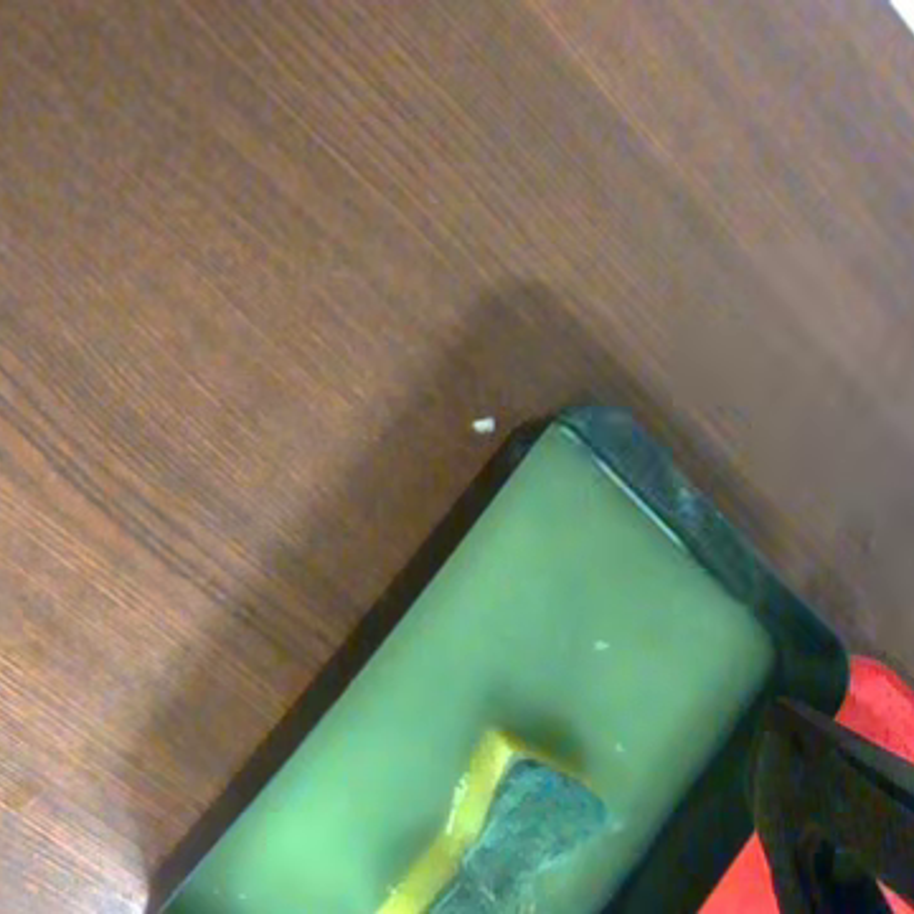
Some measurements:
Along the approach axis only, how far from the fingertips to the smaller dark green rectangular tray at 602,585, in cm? 22.8
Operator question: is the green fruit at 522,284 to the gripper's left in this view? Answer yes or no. no green fruit in view
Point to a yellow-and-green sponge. 514,826
